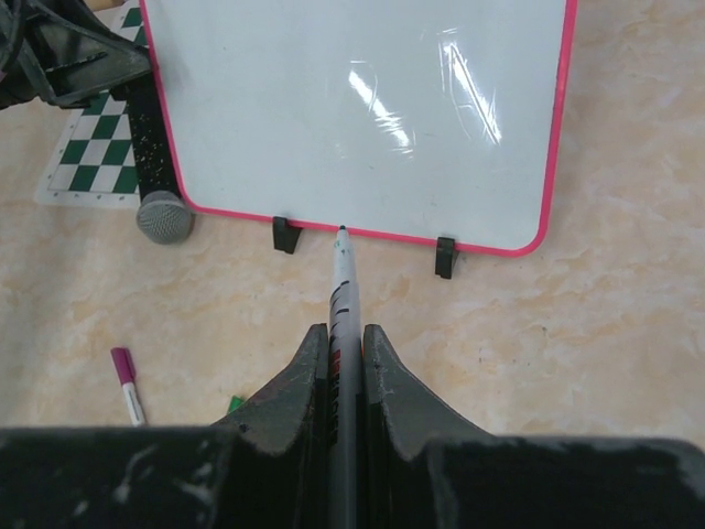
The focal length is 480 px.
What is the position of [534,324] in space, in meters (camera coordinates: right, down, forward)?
(0.138, 0.046, 0.356)

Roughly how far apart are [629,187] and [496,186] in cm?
12.1

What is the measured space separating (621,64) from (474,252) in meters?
0.214

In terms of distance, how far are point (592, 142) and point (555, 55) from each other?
0.436 feet

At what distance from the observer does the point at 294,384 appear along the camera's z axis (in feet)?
0.301

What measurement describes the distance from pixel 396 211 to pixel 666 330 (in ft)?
0.699

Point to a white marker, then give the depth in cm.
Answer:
[344,280], 16.4 cm

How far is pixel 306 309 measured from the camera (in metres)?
0.425

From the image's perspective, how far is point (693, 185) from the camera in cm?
35.3

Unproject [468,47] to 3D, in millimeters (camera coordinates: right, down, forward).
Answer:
(75, -140, 307)

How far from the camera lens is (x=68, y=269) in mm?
543

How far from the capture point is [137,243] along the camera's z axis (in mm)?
523

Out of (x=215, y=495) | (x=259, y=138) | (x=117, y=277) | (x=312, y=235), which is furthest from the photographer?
(x=117, y=277)

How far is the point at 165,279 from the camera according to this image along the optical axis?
0.491 metres

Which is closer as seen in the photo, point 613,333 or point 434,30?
point 434,30

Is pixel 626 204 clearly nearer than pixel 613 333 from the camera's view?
No

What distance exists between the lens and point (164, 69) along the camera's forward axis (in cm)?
42.9

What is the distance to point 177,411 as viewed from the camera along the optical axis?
0.431 m
